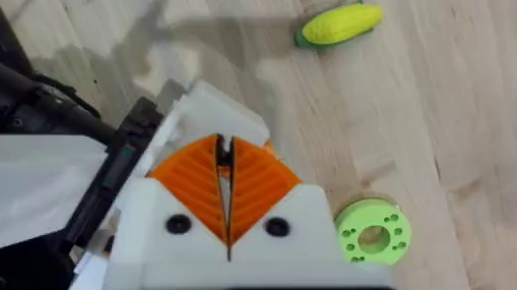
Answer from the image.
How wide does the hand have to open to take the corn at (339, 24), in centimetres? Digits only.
3.5
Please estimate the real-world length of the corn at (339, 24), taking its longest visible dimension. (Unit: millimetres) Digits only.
91
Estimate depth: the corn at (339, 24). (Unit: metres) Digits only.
0.352
